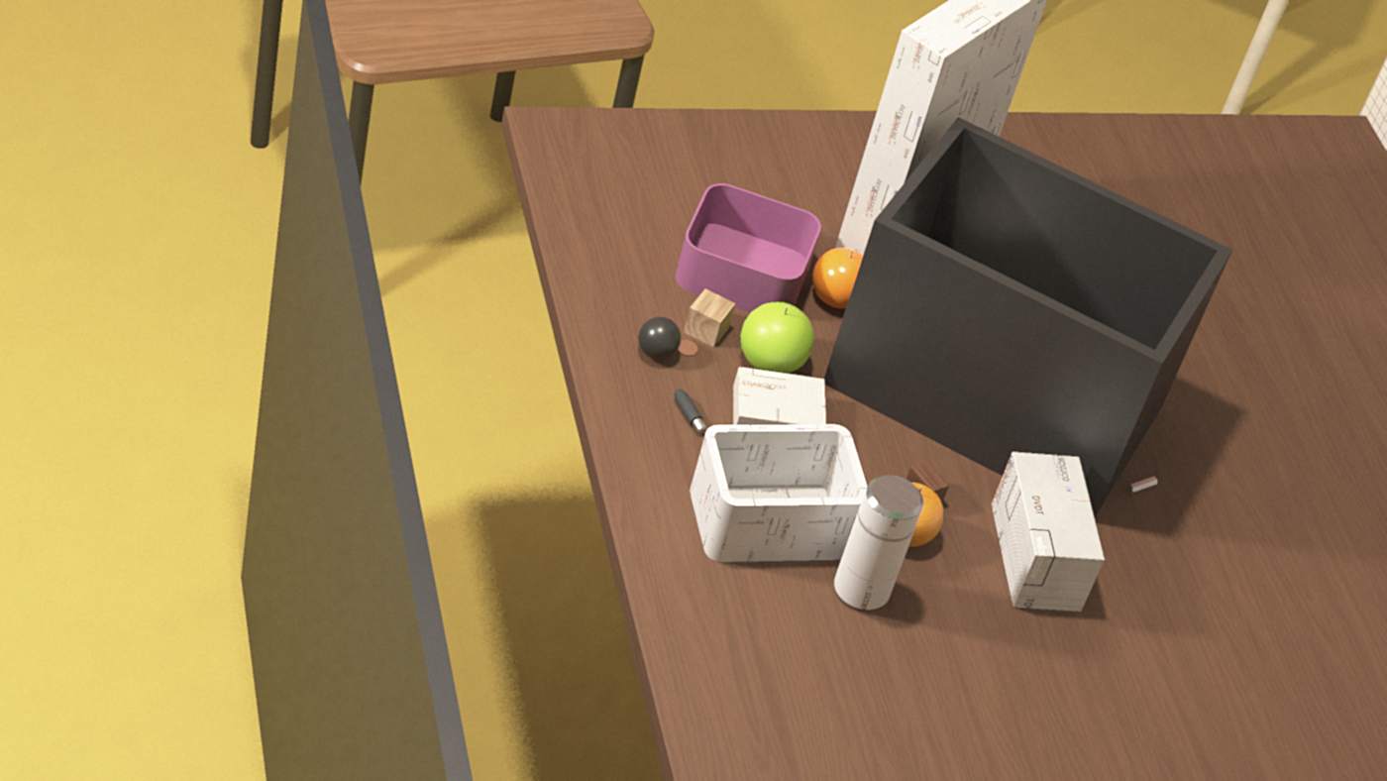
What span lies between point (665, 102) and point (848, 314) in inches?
65.53

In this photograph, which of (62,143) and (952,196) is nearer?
(952,196)

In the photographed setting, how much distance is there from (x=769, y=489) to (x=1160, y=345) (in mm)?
392

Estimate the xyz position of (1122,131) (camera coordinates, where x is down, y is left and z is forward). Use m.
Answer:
(-0.298, -0.493, 3.014)

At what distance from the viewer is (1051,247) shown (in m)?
2.630

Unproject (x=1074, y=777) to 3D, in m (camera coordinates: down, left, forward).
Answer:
(0.343, -0.338, 2.327)

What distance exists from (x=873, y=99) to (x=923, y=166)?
1.748m

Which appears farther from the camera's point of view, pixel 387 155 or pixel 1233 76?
pixel 1233 76

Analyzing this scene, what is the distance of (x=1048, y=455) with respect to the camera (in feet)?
8.204

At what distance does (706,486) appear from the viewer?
7.958ft

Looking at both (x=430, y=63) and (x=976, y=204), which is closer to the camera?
(x=976, y=204)

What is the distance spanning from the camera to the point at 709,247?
273.1cm

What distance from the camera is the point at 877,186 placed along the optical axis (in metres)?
2.655

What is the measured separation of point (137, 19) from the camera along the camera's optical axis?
4058mm

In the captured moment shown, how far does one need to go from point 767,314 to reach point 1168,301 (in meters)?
0.398

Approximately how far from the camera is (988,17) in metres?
2.579

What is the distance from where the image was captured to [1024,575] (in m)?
2.431
